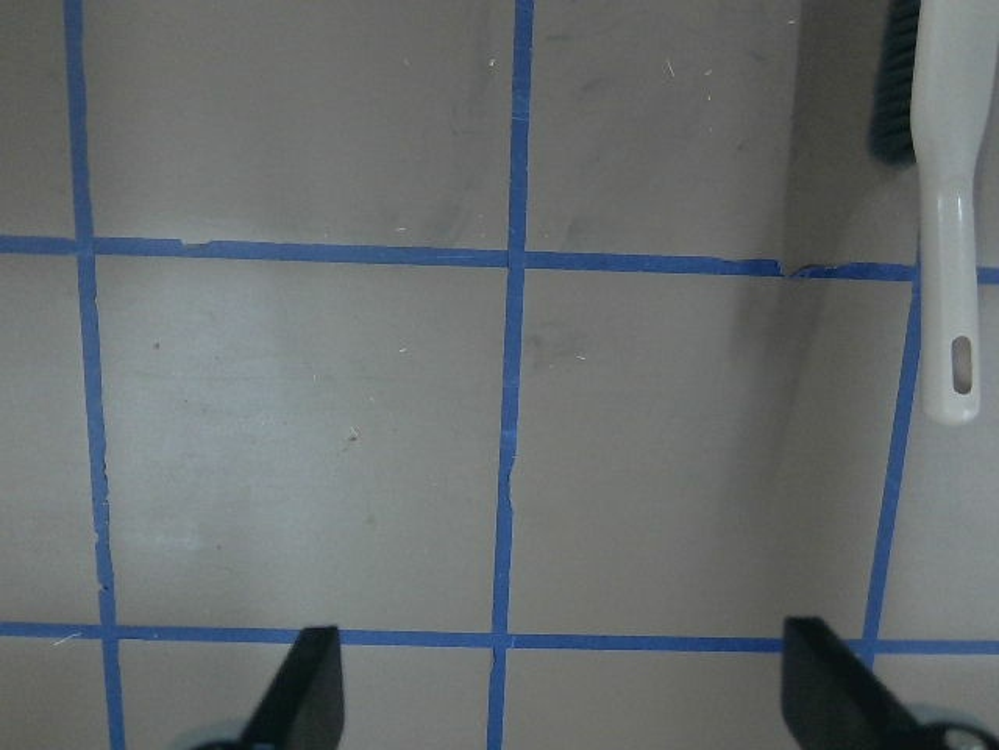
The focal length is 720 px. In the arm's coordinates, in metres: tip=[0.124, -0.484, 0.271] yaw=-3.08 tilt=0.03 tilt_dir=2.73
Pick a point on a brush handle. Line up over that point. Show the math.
Brush handle: pixel (959, 30)
Where the gripper would land: (513, 420)
Offset right in the picture ~ 0.215 m
Offset up in the picture ~ 0.195 m
Picture right, in the arm's axes = (cos(yaw), sin(yaw)) = (cos(-3.08), sin(-3.08)) = (-0.998, -0.062)
Picture up, in the arm's axes = (-sin(yaw), cos(yaw)) = (0.062, -0.998)
Move = offset right * picture right + offset up * picture up = 0.215 * (-0.998, -0.062) + 0.195 * (0.062, -0.998) = (-0.202, -0.208) m
Goal = tip + move = (0.124, -0.484) + (-0.202, -0.208) = (-0.078, -0.692) m
Distance to move = sqrt((-0.202)**2 + (-0.208)**2) = 0.290 m
Lined up to begin with (within 0.02 m)? 0.290 >= 0.02, so no
